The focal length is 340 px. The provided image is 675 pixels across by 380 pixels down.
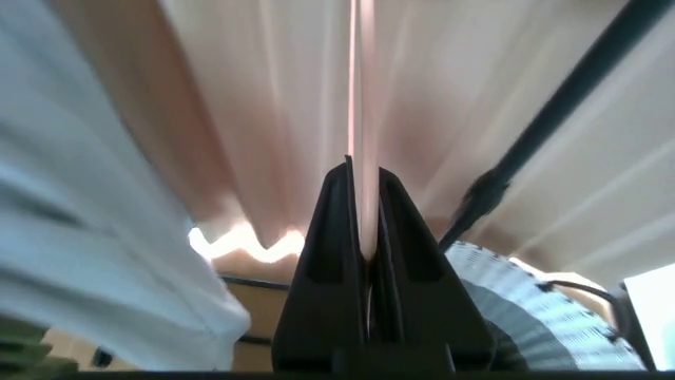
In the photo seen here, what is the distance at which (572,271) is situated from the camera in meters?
1.01

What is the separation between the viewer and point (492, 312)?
0.84 metres

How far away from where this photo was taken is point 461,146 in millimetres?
640

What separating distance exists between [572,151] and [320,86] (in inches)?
18.61

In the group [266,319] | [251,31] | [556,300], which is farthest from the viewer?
[266,319]

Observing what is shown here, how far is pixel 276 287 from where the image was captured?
3.343ft

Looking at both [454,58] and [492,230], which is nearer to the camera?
[454,58]

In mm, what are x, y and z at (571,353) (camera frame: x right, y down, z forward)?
(497, 342, 706)

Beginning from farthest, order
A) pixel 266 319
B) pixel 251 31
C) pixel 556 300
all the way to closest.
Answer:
pixel 266 319
pixel 556 300
pixel 251 31

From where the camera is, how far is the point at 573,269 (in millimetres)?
1003

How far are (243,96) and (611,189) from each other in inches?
29.16

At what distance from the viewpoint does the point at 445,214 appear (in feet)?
2.76

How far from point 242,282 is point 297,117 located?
0.60 m

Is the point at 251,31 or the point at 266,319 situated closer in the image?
the point at 251,31

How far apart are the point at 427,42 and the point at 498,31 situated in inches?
3.64

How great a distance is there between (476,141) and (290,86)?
1.143 feet

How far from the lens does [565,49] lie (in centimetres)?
47.4

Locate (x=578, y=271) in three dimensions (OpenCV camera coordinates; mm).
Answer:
(732, 245, 1010)

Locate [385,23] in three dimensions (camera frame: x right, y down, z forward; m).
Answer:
(0.070, -0.226, 0.462)

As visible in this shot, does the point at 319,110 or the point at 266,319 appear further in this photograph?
the point at 266,319

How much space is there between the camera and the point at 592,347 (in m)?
0.66

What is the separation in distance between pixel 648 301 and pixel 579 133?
67.2 cm

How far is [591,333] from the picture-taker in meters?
0.64
